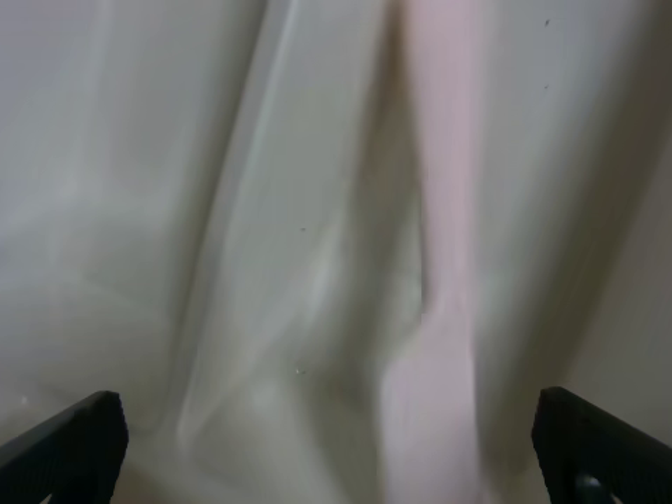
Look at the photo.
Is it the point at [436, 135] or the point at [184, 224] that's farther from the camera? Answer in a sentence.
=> That would be the point at [184, 224].
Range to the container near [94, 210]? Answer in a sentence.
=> It's 0.171 meters away.
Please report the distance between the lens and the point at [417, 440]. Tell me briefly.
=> Around 0.136 meters.
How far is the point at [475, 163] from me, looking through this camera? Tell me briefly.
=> Roughly 0.128 meters from the viewpoint.
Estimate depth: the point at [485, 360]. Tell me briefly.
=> About 0.129 meters from the camera.
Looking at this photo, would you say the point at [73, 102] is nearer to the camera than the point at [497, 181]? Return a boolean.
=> False
